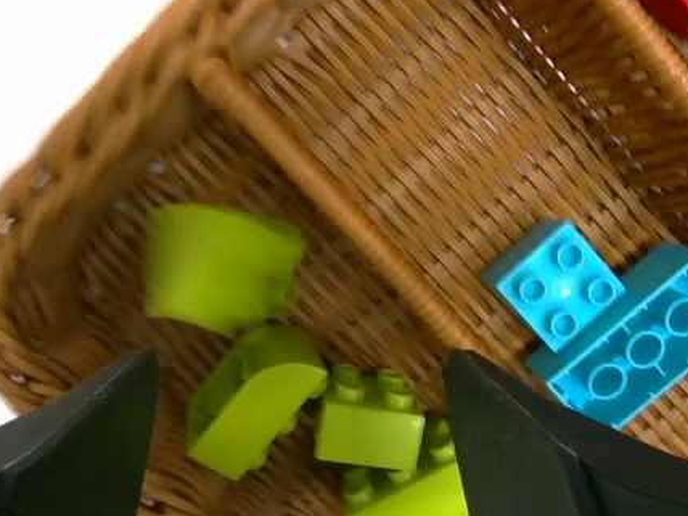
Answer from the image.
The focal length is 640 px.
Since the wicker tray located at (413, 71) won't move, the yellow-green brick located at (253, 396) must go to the right in the image to meet it.
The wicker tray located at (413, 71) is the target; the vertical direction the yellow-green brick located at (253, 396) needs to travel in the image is up.
